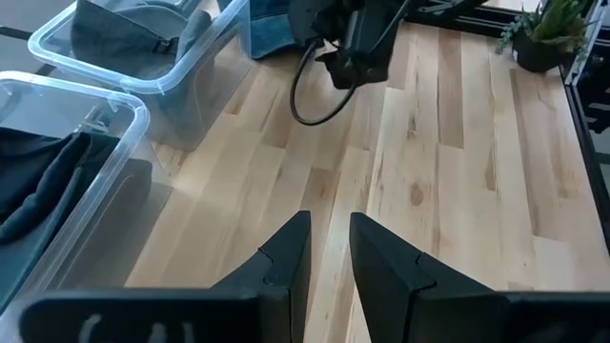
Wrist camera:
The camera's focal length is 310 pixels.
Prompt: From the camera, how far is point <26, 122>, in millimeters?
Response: ~345 millimeters

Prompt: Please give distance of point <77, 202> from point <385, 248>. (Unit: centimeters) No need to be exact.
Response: ~28 centimeters

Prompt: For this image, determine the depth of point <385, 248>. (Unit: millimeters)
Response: ~77 millimeters

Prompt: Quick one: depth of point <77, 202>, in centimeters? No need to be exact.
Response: ~26 centimeters

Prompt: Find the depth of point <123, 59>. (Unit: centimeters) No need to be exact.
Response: ~42 centimeters

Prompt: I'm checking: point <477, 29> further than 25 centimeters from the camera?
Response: yep

